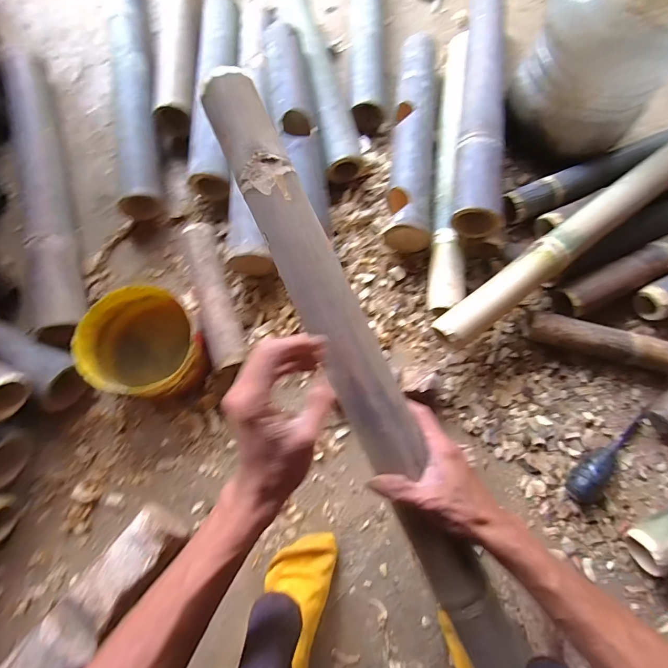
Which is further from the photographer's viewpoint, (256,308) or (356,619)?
(256,308)

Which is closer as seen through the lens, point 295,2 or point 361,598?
point 361,598

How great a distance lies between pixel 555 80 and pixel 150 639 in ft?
2.681

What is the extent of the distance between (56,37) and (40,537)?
945 mm

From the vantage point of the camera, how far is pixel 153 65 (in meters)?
0.724

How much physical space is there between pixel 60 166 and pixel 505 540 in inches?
33.73

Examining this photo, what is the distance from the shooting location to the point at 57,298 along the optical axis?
0.590 metres

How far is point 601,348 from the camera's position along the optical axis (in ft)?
1.809

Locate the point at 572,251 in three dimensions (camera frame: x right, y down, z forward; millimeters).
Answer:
(355, -124, 529)

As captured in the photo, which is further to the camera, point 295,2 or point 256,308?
point 295,2

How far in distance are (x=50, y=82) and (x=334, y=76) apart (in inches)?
22.01

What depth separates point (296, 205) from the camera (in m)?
0.360

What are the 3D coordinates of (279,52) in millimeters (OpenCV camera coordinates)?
(-95, -500, 640)

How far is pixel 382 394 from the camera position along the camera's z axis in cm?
36.4

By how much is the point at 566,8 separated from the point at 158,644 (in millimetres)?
837

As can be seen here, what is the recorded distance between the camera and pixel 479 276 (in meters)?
0.632

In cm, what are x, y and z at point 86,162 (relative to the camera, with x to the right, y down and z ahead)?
(-45.6, -32.2, 71.7)

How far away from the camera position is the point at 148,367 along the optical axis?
594mm

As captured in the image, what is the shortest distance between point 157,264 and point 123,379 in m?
0.206

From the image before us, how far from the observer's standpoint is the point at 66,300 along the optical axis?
23.48 inches

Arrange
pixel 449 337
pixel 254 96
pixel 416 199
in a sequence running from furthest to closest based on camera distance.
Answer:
pixel 416 199, pixel 449 337, pixel 254 96

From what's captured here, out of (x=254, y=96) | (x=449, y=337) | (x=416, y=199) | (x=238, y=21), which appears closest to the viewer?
(x=254, y=96)

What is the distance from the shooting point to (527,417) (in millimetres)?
567
